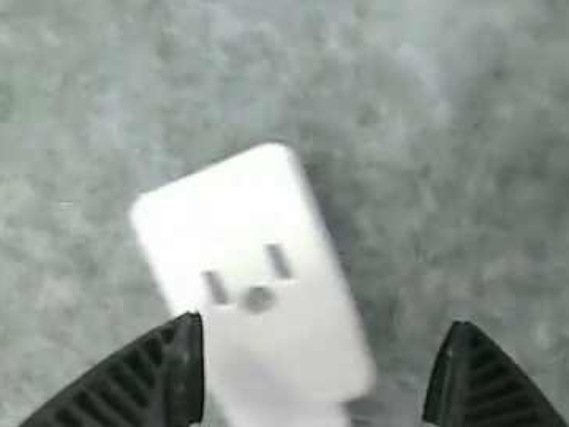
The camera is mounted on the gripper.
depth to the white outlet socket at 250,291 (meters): 0.132
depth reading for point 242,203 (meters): 0.131
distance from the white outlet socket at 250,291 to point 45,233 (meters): 0.048
